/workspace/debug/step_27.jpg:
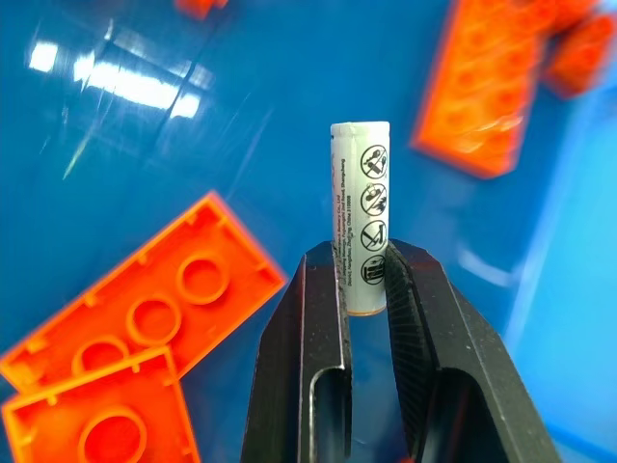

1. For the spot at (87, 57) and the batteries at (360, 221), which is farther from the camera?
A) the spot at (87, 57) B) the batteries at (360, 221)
A) the spot at (87, 57)
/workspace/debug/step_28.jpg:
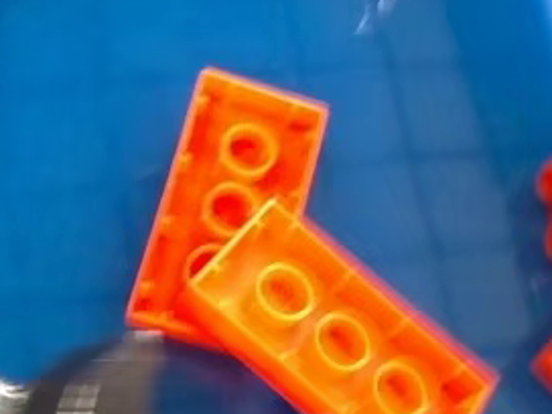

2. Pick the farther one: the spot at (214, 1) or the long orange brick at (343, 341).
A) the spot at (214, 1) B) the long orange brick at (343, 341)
A) the spot at (214, 1)
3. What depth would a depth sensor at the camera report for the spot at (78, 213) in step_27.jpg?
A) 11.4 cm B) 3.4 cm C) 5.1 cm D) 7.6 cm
A) 11.4 cm
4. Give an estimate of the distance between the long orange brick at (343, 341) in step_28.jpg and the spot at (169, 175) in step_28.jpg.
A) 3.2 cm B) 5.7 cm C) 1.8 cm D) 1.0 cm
B) 5.7 cm
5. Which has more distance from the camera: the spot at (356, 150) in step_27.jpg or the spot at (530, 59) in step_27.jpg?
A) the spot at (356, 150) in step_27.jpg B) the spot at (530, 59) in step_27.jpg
B) the spot at (530, 59) in step_27.jpg
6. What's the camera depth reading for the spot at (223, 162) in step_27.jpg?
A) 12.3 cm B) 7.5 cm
A) 12.3 cm
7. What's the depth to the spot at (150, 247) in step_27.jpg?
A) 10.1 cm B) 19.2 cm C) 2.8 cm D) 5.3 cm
A) 10.1 cm
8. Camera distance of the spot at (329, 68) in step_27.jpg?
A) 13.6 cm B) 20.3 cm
A) 13.6 cm
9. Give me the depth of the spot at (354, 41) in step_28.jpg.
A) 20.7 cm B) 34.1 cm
A) 20.7 cm
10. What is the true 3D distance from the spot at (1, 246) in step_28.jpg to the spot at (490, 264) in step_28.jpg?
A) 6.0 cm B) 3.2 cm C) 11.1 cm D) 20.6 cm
C) 11.1 cm
